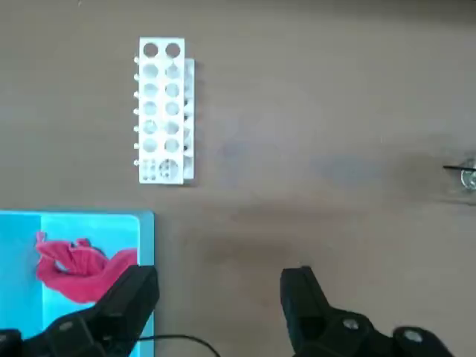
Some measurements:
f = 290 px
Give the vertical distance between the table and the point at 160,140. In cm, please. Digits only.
9.6
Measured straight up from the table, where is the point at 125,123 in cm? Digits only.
0.0
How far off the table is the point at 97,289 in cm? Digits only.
4.6
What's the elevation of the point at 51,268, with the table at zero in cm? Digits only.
1.6
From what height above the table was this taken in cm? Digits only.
54.1
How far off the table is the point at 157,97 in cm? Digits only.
9.5
